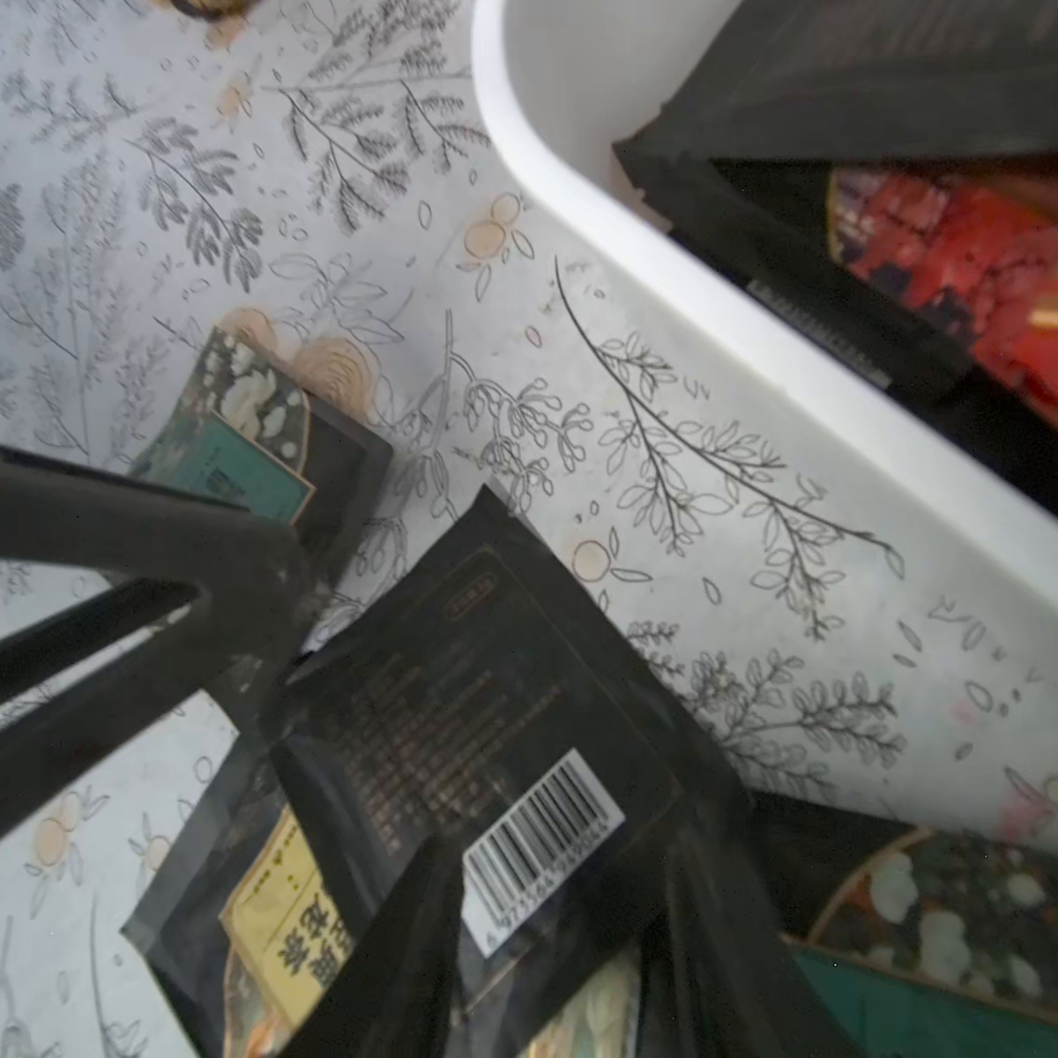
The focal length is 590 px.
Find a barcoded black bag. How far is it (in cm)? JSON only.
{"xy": [477, 718], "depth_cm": 12.7}
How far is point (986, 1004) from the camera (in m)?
0.094
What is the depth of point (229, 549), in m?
0.098
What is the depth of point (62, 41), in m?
0.276
